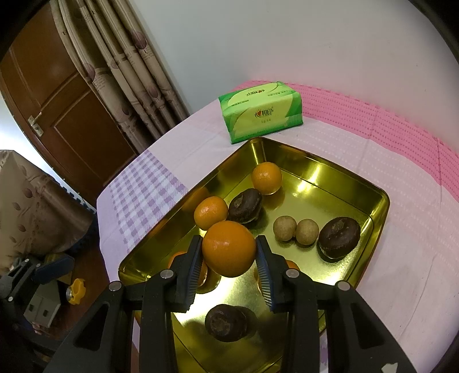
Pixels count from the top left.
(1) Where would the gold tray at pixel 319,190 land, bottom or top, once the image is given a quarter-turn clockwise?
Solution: bottom
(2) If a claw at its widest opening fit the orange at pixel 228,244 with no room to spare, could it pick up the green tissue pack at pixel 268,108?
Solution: no
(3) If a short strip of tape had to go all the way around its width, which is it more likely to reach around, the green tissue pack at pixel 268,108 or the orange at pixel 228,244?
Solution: the orange
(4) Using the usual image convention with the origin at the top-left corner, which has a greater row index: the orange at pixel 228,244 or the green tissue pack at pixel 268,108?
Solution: the orange
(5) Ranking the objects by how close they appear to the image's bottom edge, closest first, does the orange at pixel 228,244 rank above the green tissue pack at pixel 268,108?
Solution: yes
